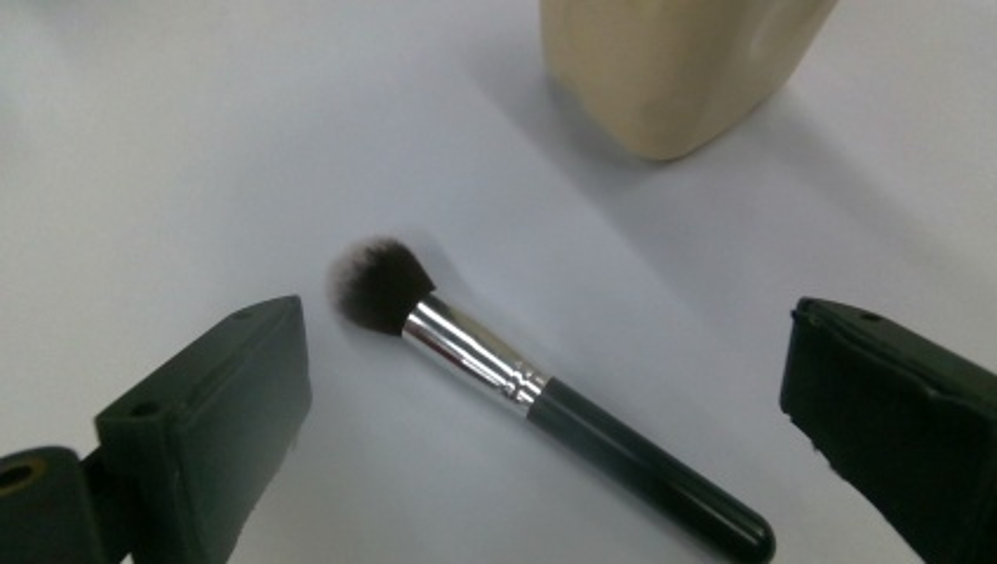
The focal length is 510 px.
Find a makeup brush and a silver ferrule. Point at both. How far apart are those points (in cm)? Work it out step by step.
Makeup brush: at (386, 297), depth ~ 17.6 cm
Silver ferrule: at (445, 334), depth ~ 17.2 cm
Gap across the image ~ 2.4 cm
Depth gap = 17.6 - 17.2 = 0.4 cm
Distance = sqrt(gap across the image**2 + depth gap**2) = sqrt(2.4**2 + 0.4**2) = 2.4 cm
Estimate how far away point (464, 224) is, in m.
0.205
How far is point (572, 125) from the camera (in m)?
0.215
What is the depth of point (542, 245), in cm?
19.8
